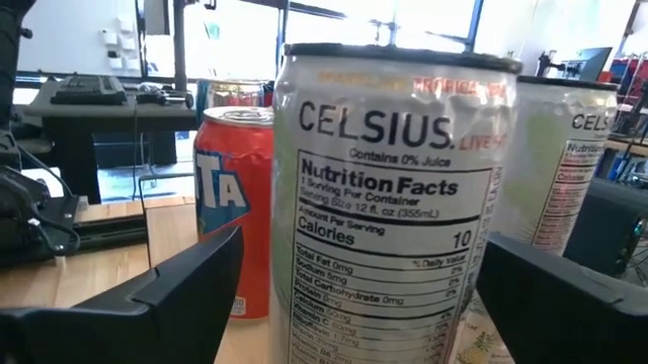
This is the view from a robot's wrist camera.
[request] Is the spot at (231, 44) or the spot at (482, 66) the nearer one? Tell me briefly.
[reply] The spot at (482, 66), I think.
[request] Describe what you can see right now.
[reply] Several drink cans, including Celsius cans, stand on a wooden surface between dark gripper fingers, with a desk, a keyboard and bright windows in the background.
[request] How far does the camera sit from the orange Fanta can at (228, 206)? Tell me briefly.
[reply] Looks like 17.0 centimeters.
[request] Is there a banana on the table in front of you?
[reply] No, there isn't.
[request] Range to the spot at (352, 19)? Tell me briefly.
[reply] Looks like 359.5 centimeters.
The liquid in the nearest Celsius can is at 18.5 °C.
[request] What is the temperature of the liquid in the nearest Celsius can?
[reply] 18.5 °C
